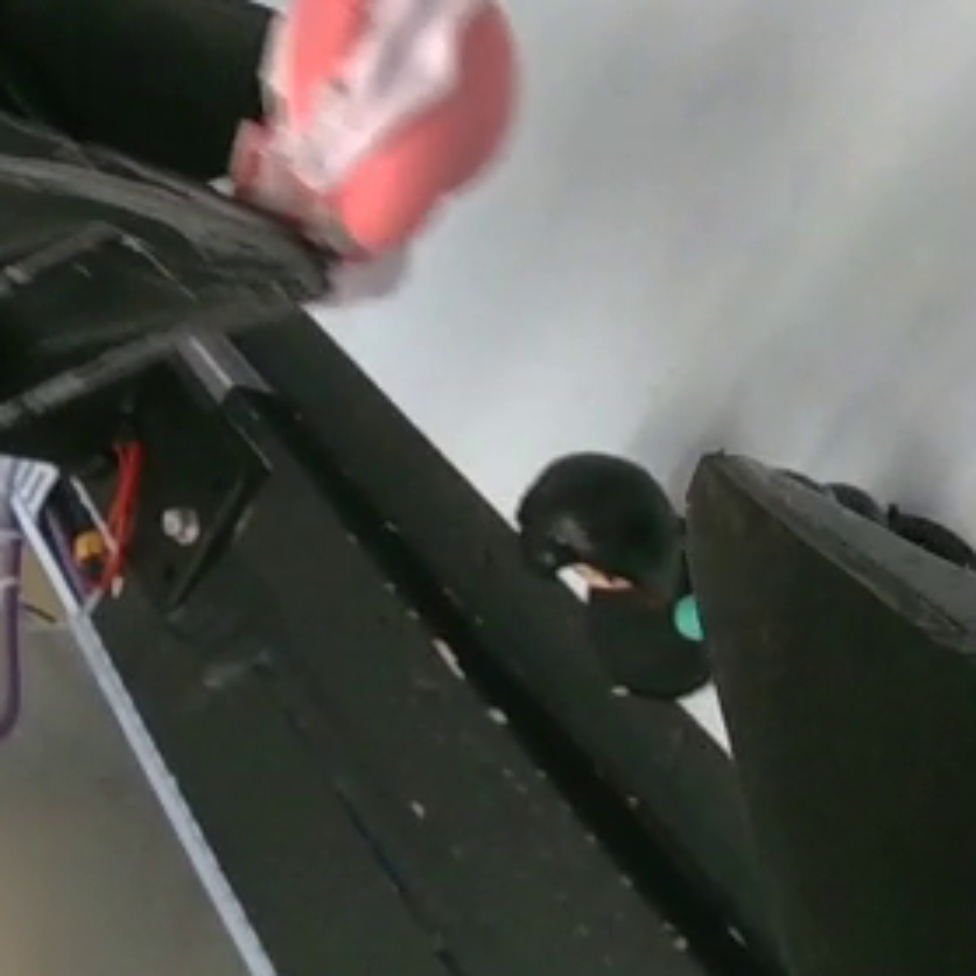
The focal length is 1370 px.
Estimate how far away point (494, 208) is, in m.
0.43
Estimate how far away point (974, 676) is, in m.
0.09
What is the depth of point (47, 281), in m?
0.23
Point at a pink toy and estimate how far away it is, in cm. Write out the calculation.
Position in the image: (393, 75)
Endpoints: (268, 53), (507, 132)
Apparent size = √((507 − 268)² + (132 − 53)²) = 252 px
True size ≈ 3.7 cm
Depth = focal length × true size / apparent size = 1370 × 3.7 / 252 = 20.1 cm
